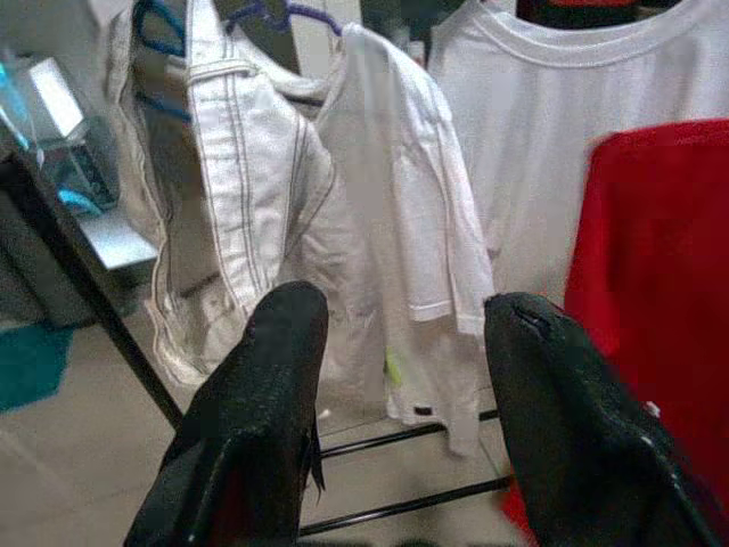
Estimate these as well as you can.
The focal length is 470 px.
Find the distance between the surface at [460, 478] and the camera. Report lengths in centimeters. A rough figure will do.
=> It's about 85cm away.
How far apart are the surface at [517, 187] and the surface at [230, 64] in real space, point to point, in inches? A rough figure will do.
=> Straight line: 14in.
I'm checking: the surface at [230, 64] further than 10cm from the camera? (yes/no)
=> Yes.
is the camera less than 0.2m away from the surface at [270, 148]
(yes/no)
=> No.
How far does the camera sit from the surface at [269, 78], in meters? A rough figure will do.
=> Somewhere near 0.34m.
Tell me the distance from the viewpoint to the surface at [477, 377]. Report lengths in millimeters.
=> About 550mm from the camera.
